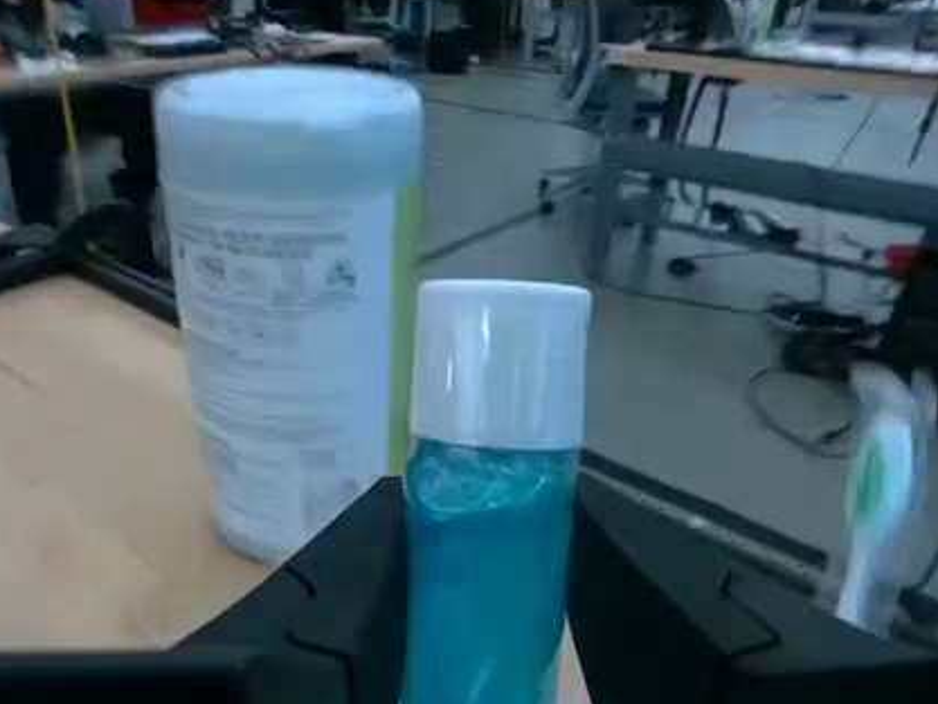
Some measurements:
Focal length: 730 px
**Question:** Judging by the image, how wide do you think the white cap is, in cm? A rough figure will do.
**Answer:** 2

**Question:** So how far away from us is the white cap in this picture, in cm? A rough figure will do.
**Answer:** 9

